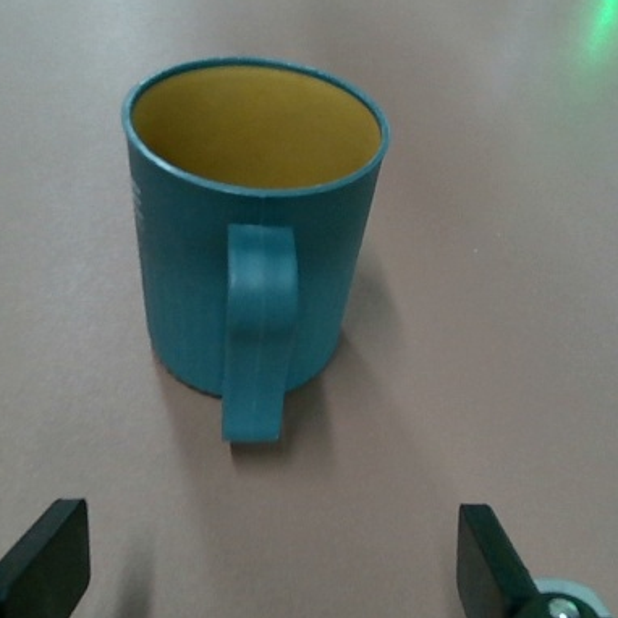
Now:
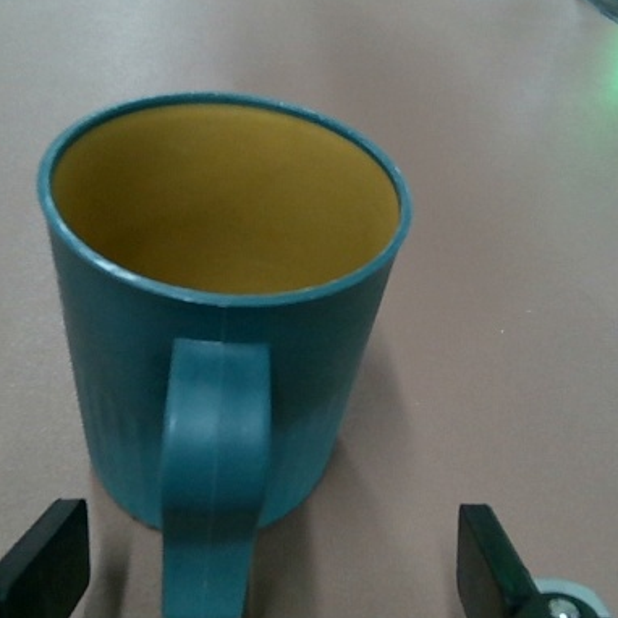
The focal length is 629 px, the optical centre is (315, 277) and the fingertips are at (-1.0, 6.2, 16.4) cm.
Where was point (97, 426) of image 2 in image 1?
[164, 309]
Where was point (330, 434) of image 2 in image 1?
[337, 315]
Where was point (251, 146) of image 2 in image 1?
[268, 94]
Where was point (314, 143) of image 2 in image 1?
[315, 93]
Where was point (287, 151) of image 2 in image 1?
[294, 100]
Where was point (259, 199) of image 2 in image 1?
[274, 138]
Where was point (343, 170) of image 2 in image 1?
[338, 113]
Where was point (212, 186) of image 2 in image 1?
[238, 129]
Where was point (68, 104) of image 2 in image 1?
[93, 79]
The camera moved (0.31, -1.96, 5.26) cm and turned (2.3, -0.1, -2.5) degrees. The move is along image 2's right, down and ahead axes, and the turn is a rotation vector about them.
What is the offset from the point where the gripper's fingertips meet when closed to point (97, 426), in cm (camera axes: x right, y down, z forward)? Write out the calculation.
Same point in image 1: (164, 309)
Lens distortion: small
Corrected for the turn = (164, 309) rotated by (-2.3, 0.1, 2.5) degrees = (163, 328)
Parallax in y = 328 − 426 = -98 px
Pixels from centre = 328 − 277 = 51 px
Depth = (focal length × move down − pixels from centre × move ahead) ÷ parallax = (629 × (-1.96) − 51 × 5.26) ÷ (-98) = (-1232.84 − 268.26) ÷ (-98) = -1501.1 ÷ (-98) = 15.3 cm
Right of the camera = (x − centre x) × depth ÷ focal length = (97 − 315) × 15.3 ÷ 629 = -5.3 cm
Down from the camera = (y − centre y) × depth ÷ focal length = (426 − 277) × 15.3 ÷ 629 = 3.6 cm
From the fingertips = (right, down, depth) − fingertips = (-5.3, 3.6, 15.3) − (-1.0, 6.2, 16.4) = (-4.3, -2.6, -1.1) cm
Would the fingertips close on that exact spot? no
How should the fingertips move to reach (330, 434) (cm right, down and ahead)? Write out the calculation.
Same point in image 1: (337, 315)
Lens distortion: small
Corrected for the turn = (337, 315) rotated by (-2.3, 0.1, 2.5) degrees = (336, 341)
Parallax in y = 341 − 434 = -93 px
Pixels from centre = 341 − 277 = 64 px
Depth = (focal length × move down − pixels from centre × move ahead) ÷ parallax = (629 × (-1.96) − 64 × 5.26) ÷ (-93) = (-1232.84 − 336.64) ÷ (-93) = -1569.48 ÷ (-93) = 16.9 cm
Right of the camera = (x − centre x) × depth ÷ focal length = (330 − 315) × 16.9 ÷ 629 = 0.4 cm
Down from the camera = (y − centre y) × depth ÷ focal length = (434 − 277) × 16.9 ÷ 629 = 4.2 cm
From the fingertips = (right, down, depth) − fingertips = (0.4, 4.2, 16.9) − (-1.0, 6.2, 16.4) = (1.4, -2.0, 0.5) cm
Would the fingertips close on that exact spot? no
